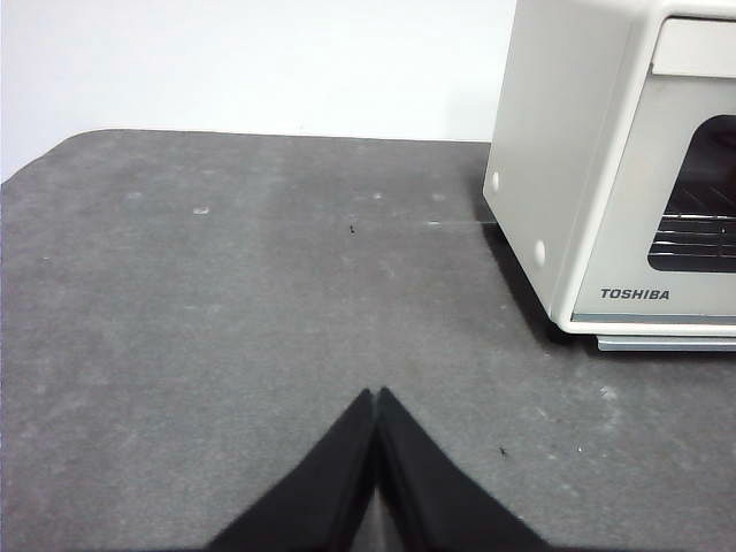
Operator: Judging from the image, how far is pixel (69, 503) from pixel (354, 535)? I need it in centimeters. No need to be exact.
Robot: I'd say 20 cm.
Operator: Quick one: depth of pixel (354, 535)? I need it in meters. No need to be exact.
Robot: 0.09 m from the camera.
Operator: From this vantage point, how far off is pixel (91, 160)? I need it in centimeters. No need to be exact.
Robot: About 59 cm.
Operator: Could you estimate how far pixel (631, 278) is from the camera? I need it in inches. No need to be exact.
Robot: Approximately 12 in.
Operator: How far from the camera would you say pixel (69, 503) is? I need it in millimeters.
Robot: 233 mm, roughly.
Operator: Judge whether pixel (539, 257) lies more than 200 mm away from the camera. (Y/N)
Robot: Y
